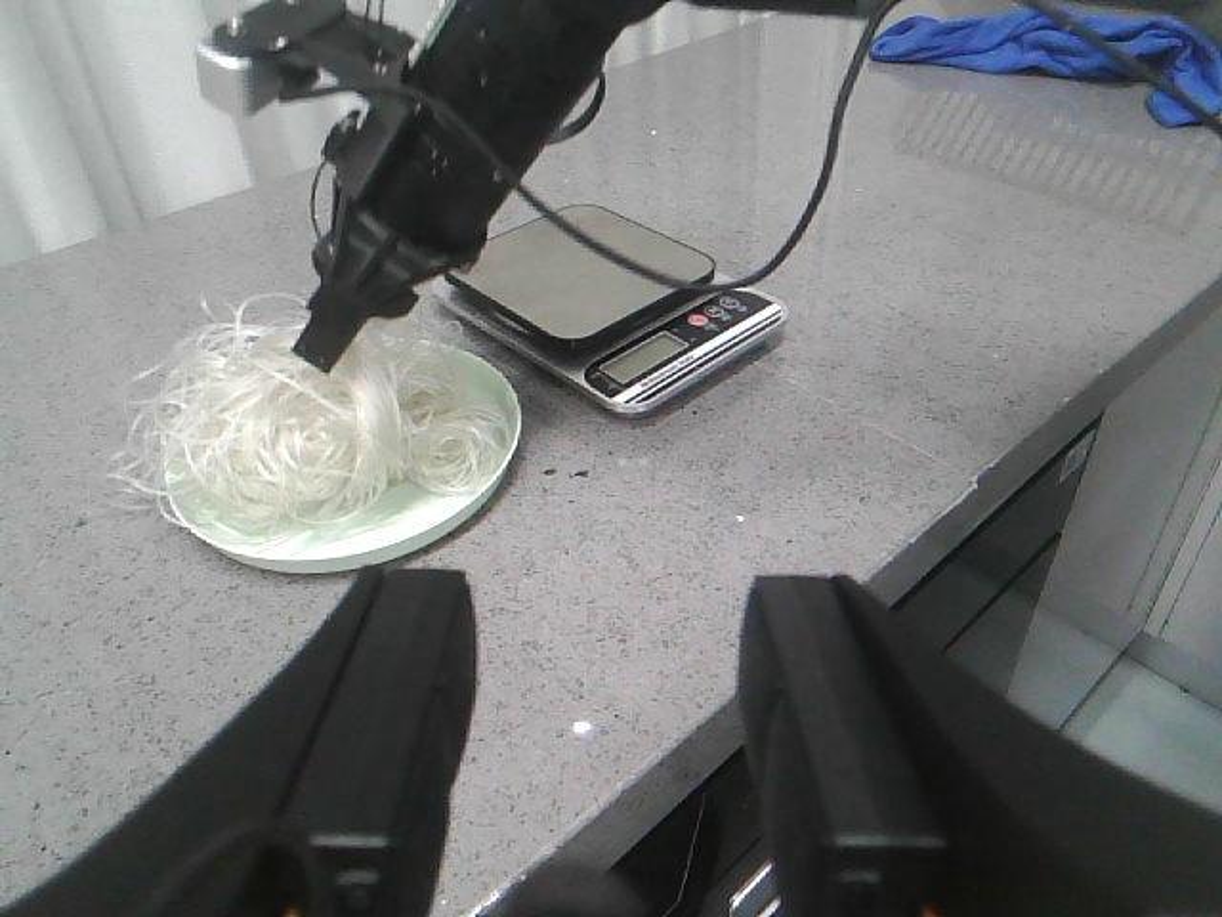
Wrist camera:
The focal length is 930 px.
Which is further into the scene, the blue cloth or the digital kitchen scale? The blue cloth
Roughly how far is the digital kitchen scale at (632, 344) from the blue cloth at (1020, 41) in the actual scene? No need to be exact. 69 centimeters
